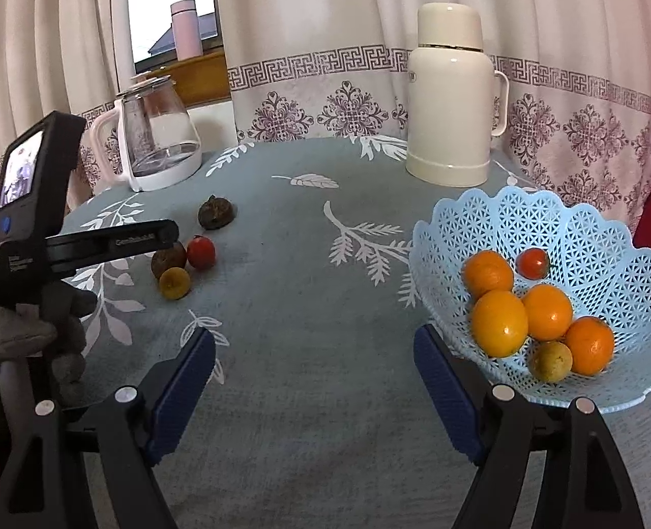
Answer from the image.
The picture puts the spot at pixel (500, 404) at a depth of 6.7 centimetres.
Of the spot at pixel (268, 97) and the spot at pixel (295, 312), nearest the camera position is the spot at pixel (295, 312).
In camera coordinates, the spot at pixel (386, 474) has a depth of 12.9 centimetres.
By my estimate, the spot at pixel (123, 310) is 24.1 centimetres from the camera.
